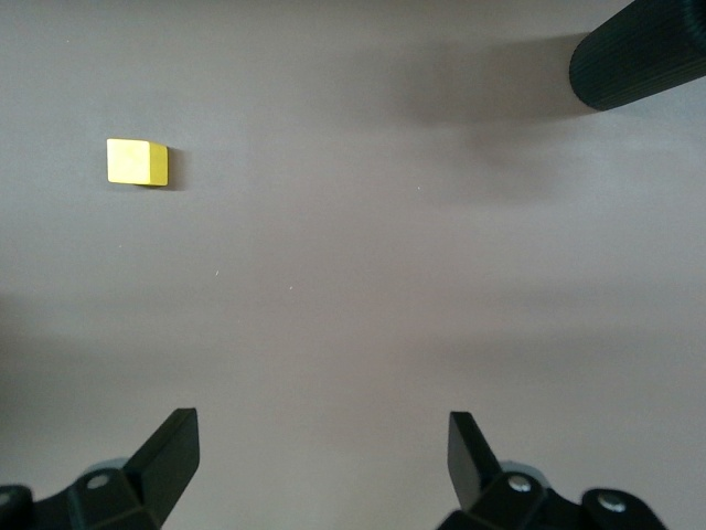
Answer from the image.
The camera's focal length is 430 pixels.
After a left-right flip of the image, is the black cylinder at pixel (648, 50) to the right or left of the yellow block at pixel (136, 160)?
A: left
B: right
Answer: A
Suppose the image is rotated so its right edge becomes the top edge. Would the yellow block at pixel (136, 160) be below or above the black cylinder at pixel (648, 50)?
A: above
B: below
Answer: B
